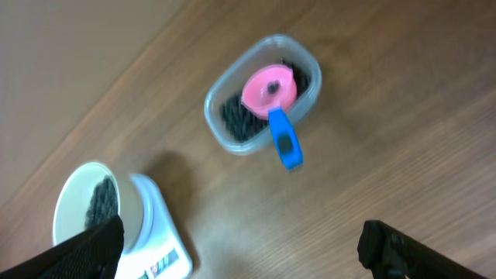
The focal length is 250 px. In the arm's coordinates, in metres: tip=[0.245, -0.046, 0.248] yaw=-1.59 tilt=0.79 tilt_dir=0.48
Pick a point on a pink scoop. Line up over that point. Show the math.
Pink scoop: pixel (269, 90)
Going straight down, the gripper lands at: (334, 211)
Error right in the picture ≈ -0.072 m
Error up in the picture ≈ 0.167 m
Picture right, in the arm's axes = (cos(yaw), sin(yaw)) = (cos(-1.59), sin(-1.59)) = (-0.019, -1.000)
Picture up, in the arm's axes = (-sin(yaw), cos(yaw)) = (1.000, -0.019)
Move = error right × picture right + error up × picture up = -0.072 × (-0.019, -1.000) + 0.167 × (1.000, -0.019) = (0.168, 0.069) m
Goal = tip + move = (0.245, -0.046) + (0.168, 0.069) = (0.413, 0.023) m
Distance to move = √(0.168² + 0.069²) = 0.182 m
Lined up already (within 0.02 m)? 0.182 ≥ 0.02, so no
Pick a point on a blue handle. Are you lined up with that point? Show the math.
Blue handle: pixel (284, 138)
Going straight down, the gripper lands at: (334, 211)
Error right in the picture ≈ -0.036 m
Error up in the picture ≈ 0.079 m
Picture right, in the arm's axes = (cos(yaw), sin(yaw)) = (cos(-1.59), sin(-1.59)) = (-0.019, -1.000)
Picture up, in the arm's axes = (-sin(yaw), cos(yaw)) = (1.000, -0.019)
Move = error right × picture right + error up × picture up = -0.036 × (-0.019, -1.000) + 0.079 × (1.000, -0.019) = (0.080, 0.034) m
Goal = tip + move = (0.245, -0.046) + (0.080, 0.034) = (0.325, -0.012) m
Distance to move = √(0.080² + 0.034²) = 0.087 m
Lined up (within 0.02 m)? 0.087 ≥ 0.02, so no
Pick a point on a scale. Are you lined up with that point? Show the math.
Scale: pixel (160, 260)
Going straight down, the gripper lands at: (334, 211)
Error right in the picture ≈ -0.273 m
Error up in the picture ≈ -0.082 m
Picture right, in the arm's axes = (cos(yaw), sin(yaw)) = (cos(-1.59), sin(-1.59)) = (-0.019, -1.000)
Picture up, in the arm's axes = (-sin(yaw), cos(yaw)) = (1.000, -0.019)
Move = error right × picture right + error up × picture up = -0.273 × (-0.019, -1.000) + (-0.082) × (1.000, -0.019) = (-0.077, 0.275) m
Goal = tip + move = (0.245, -0.046) + (-0.077, 0.275) = (0.168, 0.229) m
Distance to move = √((-0.077)² + 0.275²) = 0.286 m
Lined up (within 0.02 m)? 0.286 ≥ 0.02, so no
